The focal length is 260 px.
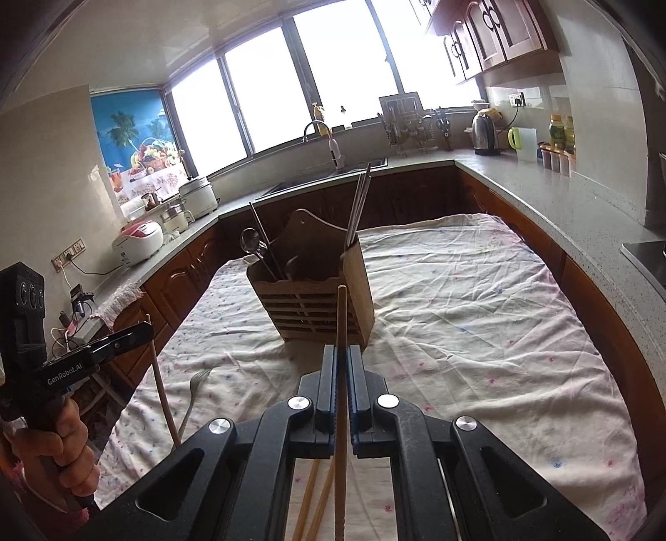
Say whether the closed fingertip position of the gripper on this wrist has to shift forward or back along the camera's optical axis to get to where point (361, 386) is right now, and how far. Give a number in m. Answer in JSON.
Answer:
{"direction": "back", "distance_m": 0.032}

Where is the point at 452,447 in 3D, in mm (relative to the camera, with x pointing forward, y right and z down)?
(66, 38, 53)

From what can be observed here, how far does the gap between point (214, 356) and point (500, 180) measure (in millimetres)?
907

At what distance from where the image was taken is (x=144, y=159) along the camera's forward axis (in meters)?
1.474

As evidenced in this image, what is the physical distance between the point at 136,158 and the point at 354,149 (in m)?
1.762

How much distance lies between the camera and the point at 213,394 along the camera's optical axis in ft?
1.108

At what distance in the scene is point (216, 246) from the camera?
4.782 ft

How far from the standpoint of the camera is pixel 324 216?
4.518 feet

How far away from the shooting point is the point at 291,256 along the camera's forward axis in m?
0.370

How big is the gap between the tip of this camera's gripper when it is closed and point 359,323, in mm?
202

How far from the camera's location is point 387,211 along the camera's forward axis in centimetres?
130.0

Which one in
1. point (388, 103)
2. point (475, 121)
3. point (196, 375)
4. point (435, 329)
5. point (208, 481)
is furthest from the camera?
point (388, 103)

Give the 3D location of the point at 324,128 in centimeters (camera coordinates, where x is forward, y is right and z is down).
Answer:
(155.7, -9.5, -109.9)

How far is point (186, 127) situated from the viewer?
1798mm

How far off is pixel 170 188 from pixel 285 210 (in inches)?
52.27

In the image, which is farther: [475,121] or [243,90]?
[243,90]

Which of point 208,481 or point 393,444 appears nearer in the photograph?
point 208,481

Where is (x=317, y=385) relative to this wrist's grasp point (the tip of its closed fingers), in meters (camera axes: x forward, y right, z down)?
(-0.032, -0.010, 0.004)

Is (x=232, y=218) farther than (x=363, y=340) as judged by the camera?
Yes

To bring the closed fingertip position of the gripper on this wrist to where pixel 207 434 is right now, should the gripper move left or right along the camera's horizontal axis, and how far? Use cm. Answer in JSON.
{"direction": "left", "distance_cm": 4.0}

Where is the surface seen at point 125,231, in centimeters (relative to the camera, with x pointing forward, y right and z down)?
(109.4, -125.0, -31.7)

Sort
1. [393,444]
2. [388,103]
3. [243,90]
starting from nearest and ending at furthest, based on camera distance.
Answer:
[393,444] → [388,103] → [243,90]

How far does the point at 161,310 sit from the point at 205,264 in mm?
419

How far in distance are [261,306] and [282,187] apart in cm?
129.9

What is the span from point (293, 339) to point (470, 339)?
26.6cm

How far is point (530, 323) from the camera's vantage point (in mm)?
279

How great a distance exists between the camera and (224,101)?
165.0 centimetres
